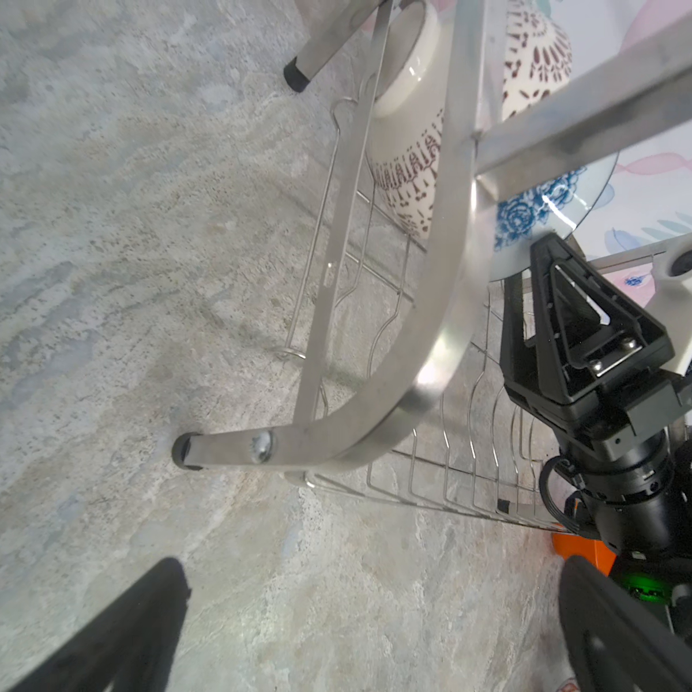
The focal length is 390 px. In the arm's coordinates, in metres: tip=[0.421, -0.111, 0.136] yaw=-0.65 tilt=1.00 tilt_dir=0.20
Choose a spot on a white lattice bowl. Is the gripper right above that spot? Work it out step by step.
White lattice bowl: at (405, 173)
Spot straight below the gripper: (187, 514)
Offset right in the picture ~ 0.053 m
Offset up in the picture ~ 0.146 m
Picture right, in the arm's axes = (cos(yaw), sin(yaw)) = (cos(-0.65), sin(-0.65)) = (0.796, -0.605)
Picture up, in the arm's axes = (-sin(yaw), cos(yaw)) = (0.605, 0.796)
Move = offset right * picture right + offset up * picture up = 0.053 * (0.796, -0.605) + 0.146 * (0.605, 0.796) = (0.131, 0.084) m
Target = tip + move = (0.421, -0.111) + (0.131, 0.084) = (0.552, -0.027) m
Length of the move = sqrt(0.131**2 + 0.084**2) = 0.156 m
Lined up (within 0.02 m)? 0.156 >= 0.02, so no
